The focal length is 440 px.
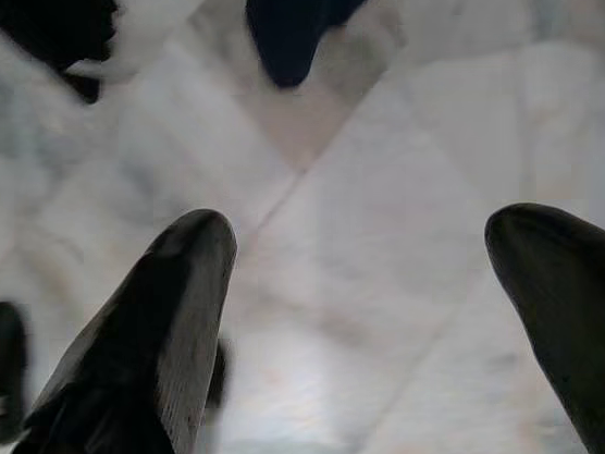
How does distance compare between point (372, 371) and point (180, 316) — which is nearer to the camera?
point (180, 316)

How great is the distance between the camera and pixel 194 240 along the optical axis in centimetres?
7.9

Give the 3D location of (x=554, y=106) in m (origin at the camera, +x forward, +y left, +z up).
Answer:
(0.837, -0.487, 0.234)

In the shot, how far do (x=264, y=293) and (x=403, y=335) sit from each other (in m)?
0.225

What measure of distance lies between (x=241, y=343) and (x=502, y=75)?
683 mm

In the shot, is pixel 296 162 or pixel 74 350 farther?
pixel 296 162

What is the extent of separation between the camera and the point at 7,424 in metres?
0.590

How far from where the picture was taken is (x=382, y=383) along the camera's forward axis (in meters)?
0.672

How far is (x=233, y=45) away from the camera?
702mm

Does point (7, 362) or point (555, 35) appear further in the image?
point (555, 35)

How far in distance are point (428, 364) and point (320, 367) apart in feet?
0.554

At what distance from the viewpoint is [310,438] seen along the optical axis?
2.139ft

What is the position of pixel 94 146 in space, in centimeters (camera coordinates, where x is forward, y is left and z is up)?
(65.6, 32.2, 12.4)

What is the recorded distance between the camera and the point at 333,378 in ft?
2.179

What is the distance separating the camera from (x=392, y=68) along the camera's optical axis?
0.759 meters

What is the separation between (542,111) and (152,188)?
731mm

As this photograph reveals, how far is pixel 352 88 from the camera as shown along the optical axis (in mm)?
724

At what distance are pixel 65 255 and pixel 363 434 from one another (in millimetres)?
520

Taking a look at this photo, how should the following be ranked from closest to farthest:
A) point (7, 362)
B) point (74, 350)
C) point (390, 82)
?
point (74, 350)
point (7, 362)
point (390, 82)

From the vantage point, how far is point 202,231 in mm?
83

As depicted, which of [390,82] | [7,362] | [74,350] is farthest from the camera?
[390,82]

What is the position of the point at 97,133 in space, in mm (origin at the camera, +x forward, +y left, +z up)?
(660, 318, 145)

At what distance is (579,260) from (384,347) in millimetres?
637
